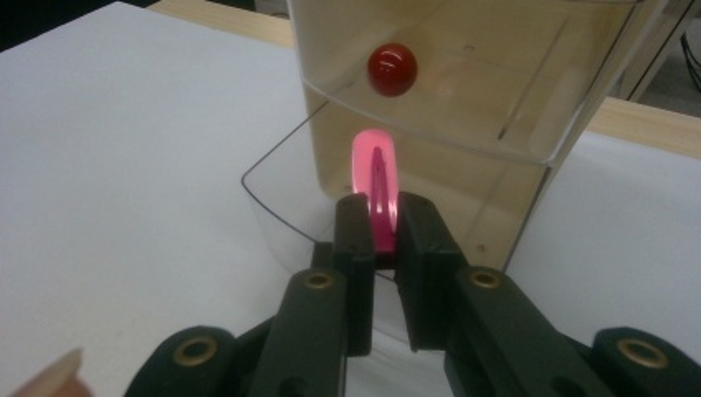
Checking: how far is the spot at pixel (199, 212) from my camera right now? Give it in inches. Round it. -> The camera is 10 in from the spot at pixel (199, 212).
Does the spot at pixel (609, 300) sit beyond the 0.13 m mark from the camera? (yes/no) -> yes
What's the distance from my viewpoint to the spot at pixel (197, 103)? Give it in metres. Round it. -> Approximately 0.35 m.
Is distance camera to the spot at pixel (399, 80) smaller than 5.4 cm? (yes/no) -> no
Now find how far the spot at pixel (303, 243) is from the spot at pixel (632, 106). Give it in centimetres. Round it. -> Just about 35 cm.
